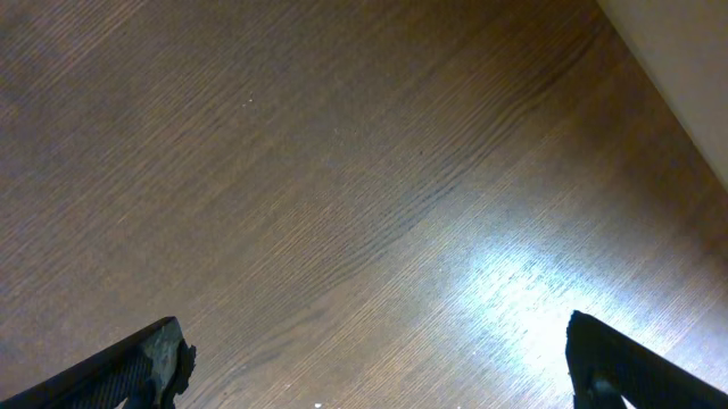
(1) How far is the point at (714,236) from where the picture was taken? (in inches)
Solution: Approximately 14.7 inches.
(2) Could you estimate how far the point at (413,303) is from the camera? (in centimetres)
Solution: Approximately 33.4 centimetres.
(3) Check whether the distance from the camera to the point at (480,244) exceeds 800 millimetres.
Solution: No.
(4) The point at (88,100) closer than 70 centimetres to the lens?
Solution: Yes.
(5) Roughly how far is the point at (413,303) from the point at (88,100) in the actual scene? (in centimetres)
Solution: Approximately 31.5 centimetres.
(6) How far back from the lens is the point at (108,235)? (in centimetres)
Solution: Approximately 29.3 centimetres.
